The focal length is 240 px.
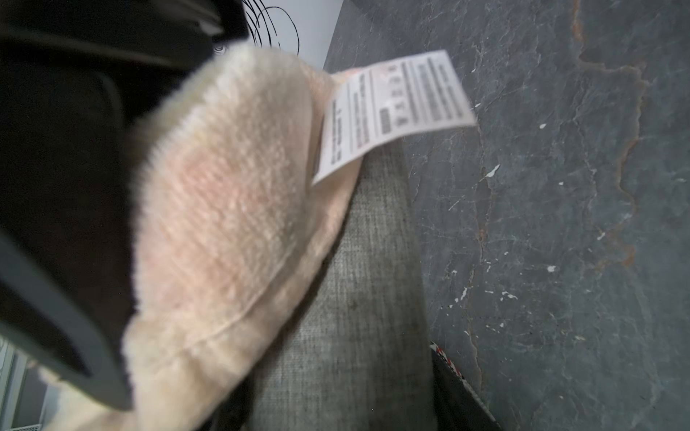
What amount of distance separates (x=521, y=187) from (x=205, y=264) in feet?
0.916

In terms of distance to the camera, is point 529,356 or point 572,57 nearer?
point 529,356

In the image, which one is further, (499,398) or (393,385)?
(499,398)

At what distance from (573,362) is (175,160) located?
27.4cm

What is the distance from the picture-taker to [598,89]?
21.1 cm

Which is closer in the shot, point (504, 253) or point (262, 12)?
point (504, 253)

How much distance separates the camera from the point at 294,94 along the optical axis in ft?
0.176

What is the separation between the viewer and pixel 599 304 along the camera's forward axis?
0.183 m

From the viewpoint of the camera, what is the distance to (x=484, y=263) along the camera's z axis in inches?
9.78

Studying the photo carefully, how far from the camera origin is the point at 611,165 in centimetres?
19.4

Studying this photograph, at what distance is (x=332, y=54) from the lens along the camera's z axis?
635mm

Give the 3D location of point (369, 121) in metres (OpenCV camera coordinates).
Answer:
(0.006, -0.022, 0.060)

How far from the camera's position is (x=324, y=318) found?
0.237 feet

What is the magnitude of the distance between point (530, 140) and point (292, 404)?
11.37 inches

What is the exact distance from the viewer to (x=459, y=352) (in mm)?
247

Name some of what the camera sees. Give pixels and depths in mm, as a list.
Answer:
- table (562, 222): 210 mm
- cloth (239, 208): 47 mm
- eyeglass case (358, 299): 74 mm

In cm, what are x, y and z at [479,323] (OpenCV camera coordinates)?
(13.2, 10.0, 24.0)

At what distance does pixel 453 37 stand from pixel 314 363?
1.374 ft
